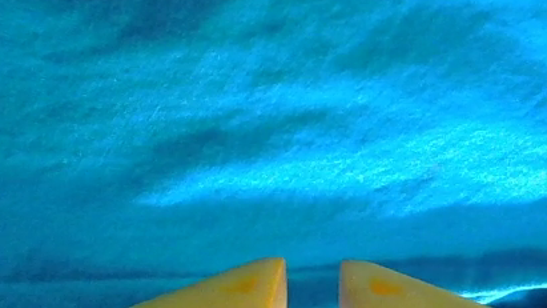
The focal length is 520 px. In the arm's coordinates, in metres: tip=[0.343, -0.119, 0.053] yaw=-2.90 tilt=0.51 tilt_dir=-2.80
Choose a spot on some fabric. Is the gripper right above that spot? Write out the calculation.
Fabric: at (185, 50)
Spot straight below the gripper: (244, 196)
Gap right in the image ≈ -0.011 m
Gap up in the image ≈ 0.039 m
Image right, in the arm's axes = (cos(yaw), sin(yaw)) = (cos(-2.90), sin(-2.90)) = (-0.971, -0.239)
Image up, in the arm's axes = (-sin(yaw), cos(yaw)) = (0.239, -0.971)
Move = gap right × image right + gap up × image up = -0.011 × (-0.971, -0.239) + 0.039 × (0.239, -0.971) = (0.020, -0.035) m
Target = tip + move = (0.343, -0.119) + (0.020, -0.035) = (0.363, -0.154) m
Distance to move = √(0.020² + (-0.035)²) = 0.040 m
Lined up (within 0.02 m)? 0.040 ≥ 0.02, so no
